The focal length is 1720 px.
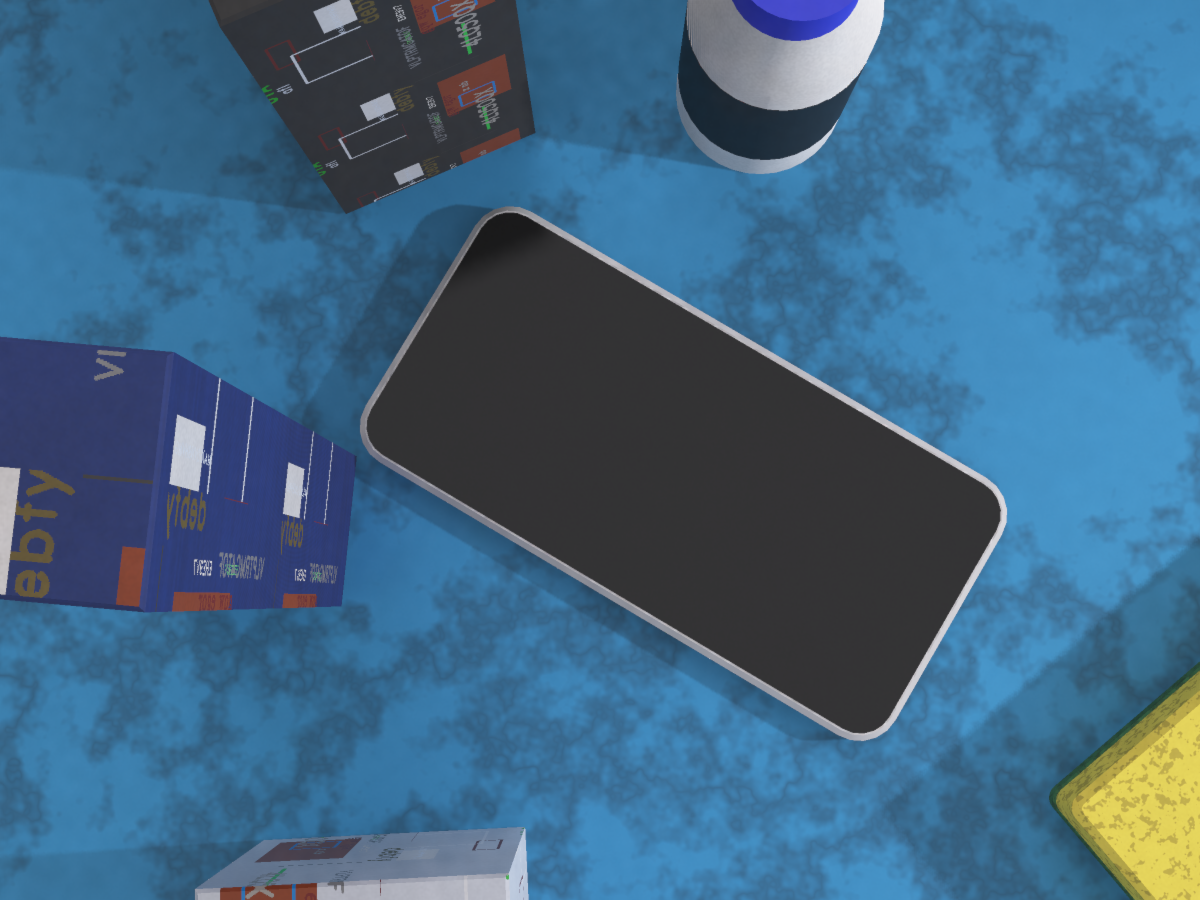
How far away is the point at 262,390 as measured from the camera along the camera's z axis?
17.87 inches

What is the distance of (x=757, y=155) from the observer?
0.440m

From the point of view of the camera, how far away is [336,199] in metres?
0.440

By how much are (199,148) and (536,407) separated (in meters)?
0.115

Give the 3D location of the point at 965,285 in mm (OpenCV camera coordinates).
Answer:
(97, -44, 456)

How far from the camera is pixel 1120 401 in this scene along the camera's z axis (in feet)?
1.486

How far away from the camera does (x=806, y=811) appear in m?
0.444

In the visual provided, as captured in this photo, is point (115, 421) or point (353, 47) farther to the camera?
point (353, 47)

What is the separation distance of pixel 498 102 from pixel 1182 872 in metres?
0.251

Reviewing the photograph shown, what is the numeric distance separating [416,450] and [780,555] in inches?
3.85

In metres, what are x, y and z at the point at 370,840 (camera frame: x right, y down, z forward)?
(-0.058, 0.098, 0.432)

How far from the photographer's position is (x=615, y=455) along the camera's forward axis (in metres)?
0.444

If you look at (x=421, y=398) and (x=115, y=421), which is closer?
(x=115, y=421)

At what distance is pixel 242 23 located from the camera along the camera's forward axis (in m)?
0.310

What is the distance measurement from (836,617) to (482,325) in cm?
11.9

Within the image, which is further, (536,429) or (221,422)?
(536,429)

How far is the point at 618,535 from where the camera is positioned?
0.442 meters
